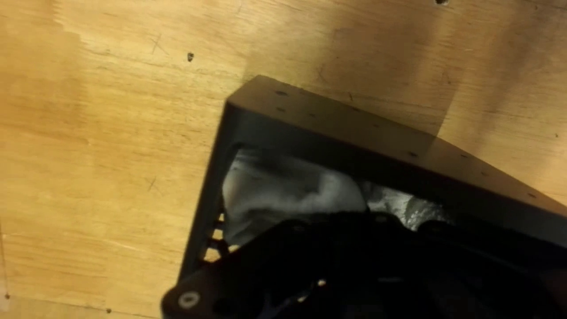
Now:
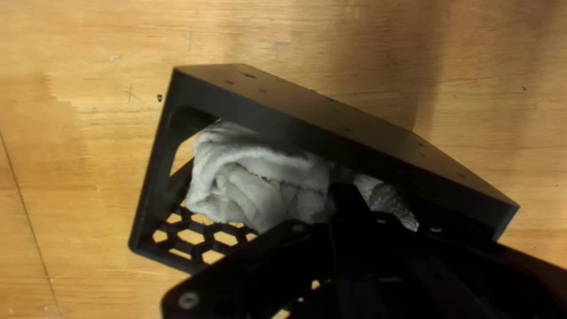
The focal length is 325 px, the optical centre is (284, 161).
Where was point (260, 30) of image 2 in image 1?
[322, 12]
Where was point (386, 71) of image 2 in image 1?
[437, 88]
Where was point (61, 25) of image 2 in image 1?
out of view
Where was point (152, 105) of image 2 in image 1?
[179, 63]
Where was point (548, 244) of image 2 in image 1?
hidden
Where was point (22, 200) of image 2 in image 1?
out of view
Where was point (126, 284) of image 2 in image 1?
[96, 254]
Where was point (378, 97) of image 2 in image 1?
[421, 112]
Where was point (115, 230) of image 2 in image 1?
[98, 193]
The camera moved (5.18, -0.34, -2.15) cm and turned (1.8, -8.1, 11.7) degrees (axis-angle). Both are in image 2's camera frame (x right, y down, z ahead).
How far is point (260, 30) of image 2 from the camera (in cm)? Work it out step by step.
Same point in image 1: (322, 12)
Lens distortion: small
With the camera's turn undone = (322, 12) rotated by (-1.8, 8.1, -11.7) degrees = (338, 12)
Disparity in x = 338 - 260 = 78 px
Pixels from centre = 338 - 284 = 54 px
Depth = (focal length * move right - pixels from centre * move ahead) / disparity = (325 * 5.18 - 54 * (-2.15)) / 78 = (1683.5 - (-116.1)) / 78 = 1799.6 / 78 = 23.1 cm
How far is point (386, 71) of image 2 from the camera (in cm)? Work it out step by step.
Same point in image 1: (437, 88)
Lens distortion: small
With the camera's turn undone = (437, 88) rotated by (-1.8, 8.1, -11.7) degrees = (477, 57)
Disparity in x = 477 - 386 = 91 px
Pixels from centre = 477 - 284 = 193 px
Depth = (focal length * move right - pixels from centre * move ahead) / disparity = (325 * 5.18 - 193 * (-2.15)) / 91 = (1683.5 - (-414.95)) / 91 = 2098.45 / 91 = 23.1 cm
